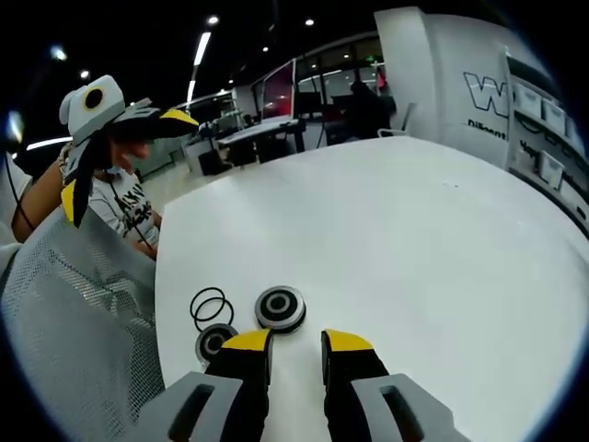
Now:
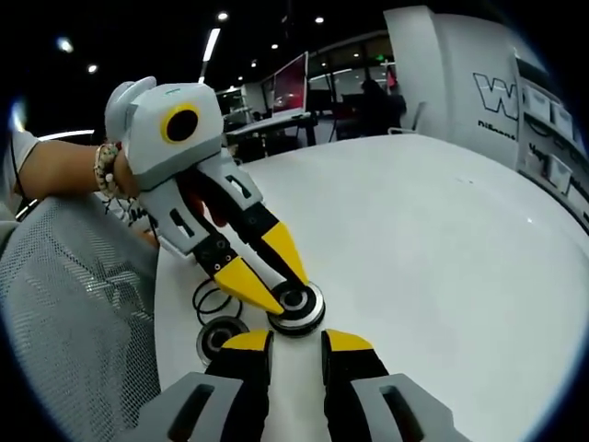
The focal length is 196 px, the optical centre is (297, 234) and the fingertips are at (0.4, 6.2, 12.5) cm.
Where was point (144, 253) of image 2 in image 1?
[141, 263]
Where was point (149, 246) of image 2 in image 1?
[145, 256]
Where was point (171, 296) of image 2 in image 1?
[170, 305]
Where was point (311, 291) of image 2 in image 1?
[294, 294]
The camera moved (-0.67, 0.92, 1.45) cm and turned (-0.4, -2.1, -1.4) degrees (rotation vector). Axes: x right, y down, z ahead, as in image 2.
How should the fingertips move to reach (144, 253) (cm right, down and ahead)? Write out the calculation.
Match in image 1: (141, 263)
Lens distortion: too large to triangulate
Depth ~ 21.4 cm
Right of the camera ~ -21.5 cm
Down from the camera ~ 2.7 cm
From the fingertips = (right, down, depth) - fingertips = (-21.5, 2.7, 21.4) - (0.4, 6.2, 12.5) = (-21.9, -3.5, 8.9) cm
Between the fingers? no
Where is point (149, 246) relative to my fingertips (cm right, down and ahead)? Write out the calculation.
Match in image 1: (145, 256)
Lens distortion: too large to triangulate
Depth ~ 22.8 cm
Right of the camera ~ -21.8 cm
Down from the camera ~ 1.7 cm
From the fingertips = (right, down, depth) - fingertips = (-21.8, 1.7, 22.8) - (0.4, 6.2, 12.5) = (-22.2, -4.5, 10.3) cm
Between the fingers? no
